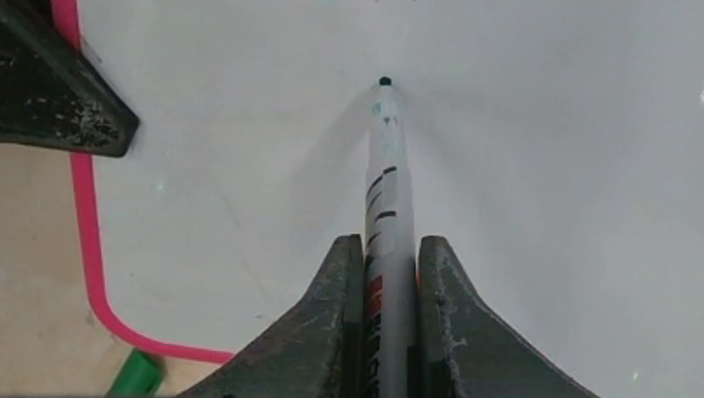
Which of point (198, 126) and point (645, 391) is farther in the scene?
point (645, 391)

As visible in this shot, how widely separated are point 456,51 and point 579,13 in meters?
0.030

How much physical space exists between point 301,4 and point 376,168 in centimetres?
4.4

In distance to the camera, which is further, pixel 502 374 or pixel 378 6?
pixel 378 6

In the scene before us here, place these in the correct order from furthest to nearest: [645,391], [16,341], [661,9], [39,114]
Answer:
[16,341] → [645,391] → [39,114] → [661,9]

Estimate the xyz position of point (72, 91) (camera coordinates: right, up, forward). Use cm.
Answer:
(-6.8, 2.7, 19.1)

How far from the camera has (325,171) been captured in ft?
0.690

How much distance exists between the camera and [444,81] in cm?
18.7

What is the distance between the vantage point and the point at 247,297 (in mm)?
248

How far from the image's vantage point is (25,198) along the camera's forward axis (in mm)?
290

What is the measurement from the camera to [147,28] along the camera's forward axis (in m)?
0.187

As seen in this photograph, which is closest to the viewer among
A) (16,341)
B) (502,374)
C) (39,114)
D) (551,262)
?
(502,374)

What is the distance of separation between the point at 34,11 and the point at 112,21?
0.018m

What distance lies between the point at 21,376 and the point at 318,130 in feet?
0.531

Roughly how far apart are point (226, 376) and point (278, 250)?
0.500 feet

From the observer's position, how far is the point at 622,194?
0.205 metres

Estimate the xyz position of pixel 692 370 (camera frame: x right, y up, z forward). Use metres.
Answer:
(0.116, -0.059, 0.252)

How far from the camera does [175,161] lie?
213mm

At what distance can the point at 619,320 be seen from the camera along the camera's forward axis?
0.239m

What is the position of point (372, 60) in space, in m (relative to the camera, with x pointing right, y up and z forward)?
(0.005, 0.035, 0.186)

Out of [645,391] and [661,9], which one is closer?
[661,9]

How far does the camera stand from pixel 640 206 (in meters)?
0.207

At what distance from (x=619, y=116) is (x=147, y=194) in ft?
0.436
